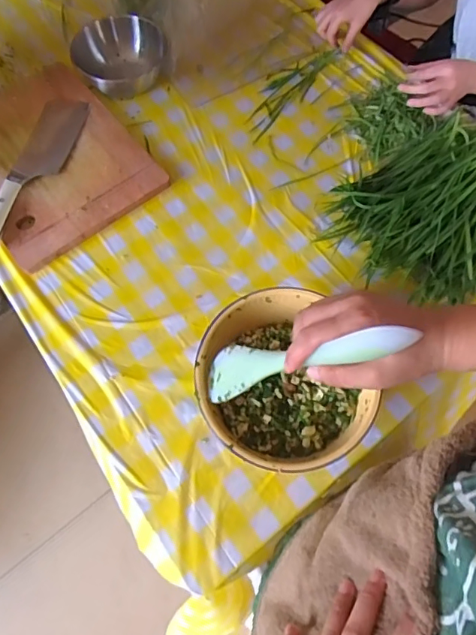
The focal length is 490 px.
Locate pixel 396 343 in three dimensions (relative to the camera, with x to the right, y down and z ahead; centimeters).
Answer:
(10.8, 1.7, 34.1)

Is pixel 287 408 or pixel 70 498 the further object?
pixel 70 498

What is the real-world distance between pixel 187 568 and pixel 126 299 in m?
0.346

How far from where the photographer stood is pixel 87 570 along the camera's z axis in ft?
4.194

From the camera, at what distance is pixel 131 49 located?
2.818ft

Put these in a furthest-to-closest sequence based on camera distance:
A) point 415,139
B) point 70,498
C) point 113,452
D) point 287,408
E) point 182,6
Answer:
point 70,498, point 182,6, point 415,139, point 113,452, point 287,408

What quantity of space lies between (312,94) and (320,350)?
0.626 meters

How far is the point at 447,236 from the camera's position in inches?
25.54

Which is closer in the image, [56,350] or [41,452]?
[56,350]

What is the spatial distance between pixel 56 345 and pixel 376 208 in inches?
18.77

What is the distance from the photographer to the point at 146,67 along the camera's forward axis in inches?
34.27

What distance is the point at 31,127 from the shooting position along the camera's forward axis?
812 mm

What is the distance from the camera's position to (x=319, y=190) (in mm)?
766

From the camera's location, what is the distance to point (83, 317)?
693 mm

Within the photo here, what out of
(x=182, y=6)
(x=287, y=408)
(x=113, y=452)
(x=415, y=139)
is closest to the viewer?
(x=287, y=408)

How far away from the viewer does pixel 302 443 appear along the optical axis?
57.1cm

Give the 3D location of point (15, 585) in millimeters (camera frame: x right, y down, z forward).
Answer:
(-523, 625, 1238)

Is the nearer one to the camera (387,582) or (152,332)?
(387,582)

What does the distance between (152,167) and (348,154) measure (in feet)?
1.059

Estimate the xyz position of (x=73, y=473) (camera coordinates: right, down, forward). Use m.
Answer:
(-0.445, 0.416, 1.390)

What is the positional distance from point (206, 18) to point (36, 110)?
1.184 feet

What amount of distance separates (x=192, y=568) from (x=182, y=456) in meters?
0.120

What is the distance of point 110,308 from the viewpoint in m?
0.705
